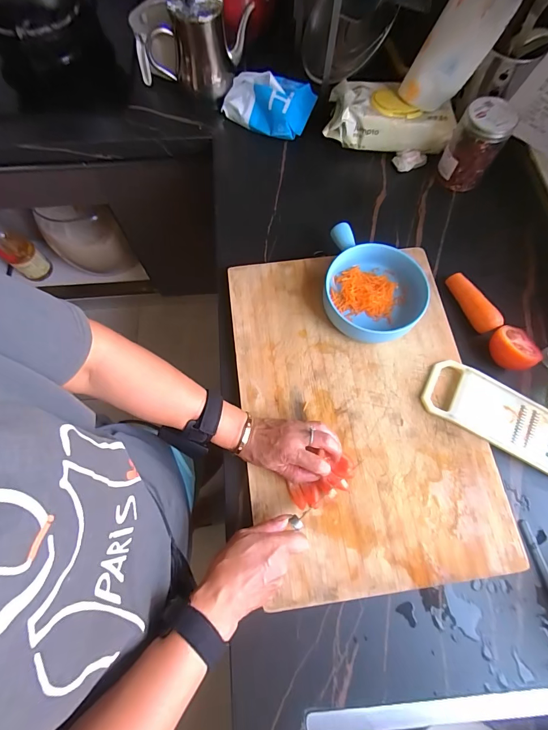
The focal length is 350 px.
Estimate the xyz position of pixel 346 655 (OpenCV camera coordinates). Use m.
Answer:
(0.088, 0.353, 0.420)

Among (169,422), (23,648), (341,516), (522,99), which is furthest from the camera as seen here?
(522,99)

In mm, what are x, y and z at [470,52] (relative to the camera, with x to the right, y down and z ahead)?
(303, -481, 532)

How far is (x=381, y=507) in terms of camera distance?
0.460m

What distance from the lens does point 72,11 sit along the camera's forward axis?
735 mm

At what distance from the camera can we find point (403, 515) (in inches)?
17.97

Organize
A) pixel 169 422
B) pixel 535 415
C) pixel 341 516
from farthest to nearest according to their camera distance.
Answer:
pixel 535 415 → pixel 341 516 → pixel 169 422

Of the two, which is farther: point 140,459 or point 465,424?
point 465,424

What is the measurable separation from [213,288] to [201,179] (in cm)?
40.2

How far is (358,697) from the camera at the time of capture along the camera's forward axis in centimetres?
40.8

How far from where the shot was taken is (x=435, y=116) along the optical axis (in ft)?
2.061

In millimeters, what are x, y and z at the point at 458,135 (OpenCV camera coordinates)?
(330, -410, 617)

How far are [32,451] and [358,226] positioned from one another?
605mm

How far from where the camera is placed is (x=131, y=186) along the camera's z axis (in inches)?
32.32

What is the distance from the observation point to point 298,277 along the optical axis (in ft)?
1.884

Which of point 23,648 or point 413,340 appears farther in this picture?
point 413,340

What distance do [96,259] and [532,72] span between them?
1.230 m

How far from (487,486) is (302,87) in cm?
77.8

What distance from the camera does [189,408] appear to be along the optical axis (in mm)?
411

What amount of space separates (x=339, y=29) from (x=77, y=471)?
0.806 metres

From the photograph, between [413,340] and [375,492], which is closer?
[375,492]

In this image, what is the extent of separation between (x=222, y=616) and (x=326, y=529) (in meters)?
0.168

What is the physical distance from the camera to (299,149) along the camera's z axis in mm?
697
